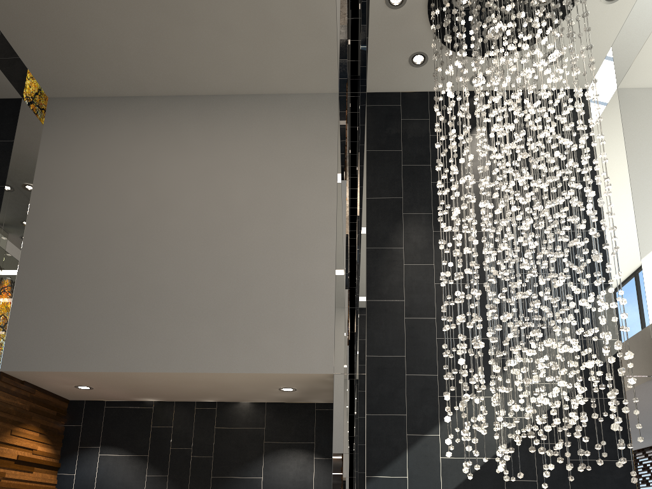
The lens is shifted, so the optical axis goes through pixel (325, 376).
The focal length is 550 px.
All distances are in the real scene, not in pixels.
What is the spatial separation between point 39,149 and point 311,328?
11.8 feet

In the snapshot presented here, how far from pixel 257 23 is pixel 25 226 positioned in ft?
10.1

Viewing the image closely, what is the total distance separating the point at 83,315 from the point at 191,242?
4.22 feet

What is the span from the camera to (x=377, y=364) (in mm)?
5121

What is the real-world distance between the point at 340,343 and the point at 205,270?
1.54 meters

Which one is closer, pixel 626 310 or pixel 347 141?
pixel 626 310

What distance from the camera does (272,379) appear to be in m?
5.35

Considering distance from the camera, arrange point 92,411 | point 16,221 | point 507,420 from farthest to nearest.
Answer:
point 92,411
point 16,221
point 507,420

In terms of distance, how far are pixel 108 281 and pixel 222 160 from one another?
1737 mm

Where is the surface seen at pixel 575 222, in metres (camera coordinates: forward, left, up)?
(3.95, -1.79, 1.11)

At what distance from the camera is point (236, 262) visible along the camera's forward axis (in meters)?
5.45

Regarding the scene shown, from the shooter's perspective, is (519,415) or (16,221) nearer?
(519,415)

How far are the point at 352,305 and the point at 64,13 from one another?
12.4 feet

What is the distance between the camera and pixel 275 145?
228 inches

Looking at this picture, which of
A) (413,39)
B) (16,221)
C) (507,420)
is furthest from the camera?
(16,221)

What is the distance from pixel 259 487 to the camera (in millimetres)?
6155

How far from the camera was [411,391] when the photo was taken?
504 centimetres

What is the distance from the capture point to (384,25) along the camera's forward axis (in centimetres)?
511

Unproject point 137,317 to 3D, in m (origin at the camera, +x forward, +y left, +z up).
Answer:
(5.35, 1.84, 0.58)

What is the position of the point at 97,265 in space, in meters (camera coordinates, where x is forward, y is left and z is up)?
(5.51, 2.29, 1.12)

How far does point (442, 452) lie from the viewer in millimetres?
4885

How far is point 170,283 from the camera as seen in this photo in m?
5.43

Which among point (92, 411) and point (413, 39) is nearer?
point (413, 39)
